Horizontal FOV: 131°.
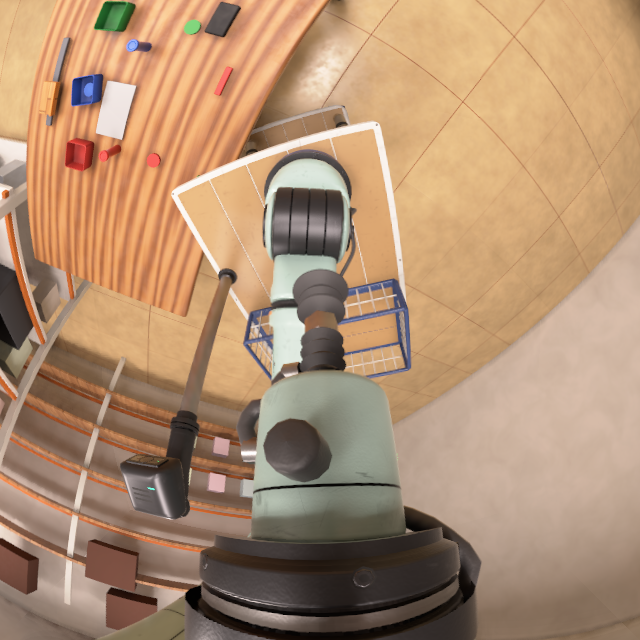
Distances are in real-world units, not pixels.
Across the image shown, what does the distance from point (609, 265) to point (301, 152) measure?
3083 millimetres

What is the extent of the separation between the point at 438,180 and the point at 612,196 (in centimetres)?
177.9

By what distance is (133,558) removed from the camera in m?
1.350

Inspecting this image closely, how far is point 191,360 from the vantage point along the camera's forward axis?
2596 mm

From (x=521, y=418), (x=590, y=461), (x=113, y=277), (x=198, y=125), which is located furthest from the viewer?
(x=521, y=418)

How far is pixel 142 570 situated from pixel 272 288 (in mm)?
3264

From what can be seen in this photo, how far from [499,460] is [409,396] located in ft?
4.475

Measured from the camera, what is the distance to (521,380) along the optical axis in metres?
2.339

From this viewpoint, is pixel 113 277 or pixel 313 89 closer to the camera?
pixel 113 277

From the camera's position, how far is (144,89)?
465 mm

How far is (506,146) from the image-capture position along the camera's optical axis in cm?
119.4

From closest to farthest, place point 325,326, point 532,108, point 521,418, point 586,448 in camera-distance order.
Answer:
1. point 325,326
2. point 532,108
3. point 586,448
4. point 521,418

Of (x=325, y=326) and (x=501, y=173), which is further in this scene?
(x=501, y=173)

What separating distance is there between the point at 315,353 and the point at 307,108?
1.491 m

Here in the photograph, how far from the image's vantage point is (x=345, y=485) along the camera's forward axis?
51mm

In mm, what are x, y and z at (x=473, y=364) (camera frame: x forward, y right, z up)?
(2817, 1732, -502)

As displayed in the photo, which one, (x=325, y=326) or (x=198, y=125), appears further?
(x=198, y=125)

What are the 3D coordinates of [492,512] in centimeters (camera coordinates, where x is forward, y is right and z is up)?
(198.9, 174.7, -194.9)

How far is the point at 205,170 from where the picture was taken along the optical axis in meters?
0.673

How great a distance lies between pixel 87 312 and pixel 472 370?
164.11 inches

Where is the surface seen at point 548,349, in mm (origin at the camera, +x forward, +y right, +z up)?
(2147, 2287, -295)

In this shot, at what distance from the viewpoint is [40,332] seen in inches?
45.94

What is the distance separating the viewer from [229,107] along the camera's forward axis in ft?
1.806
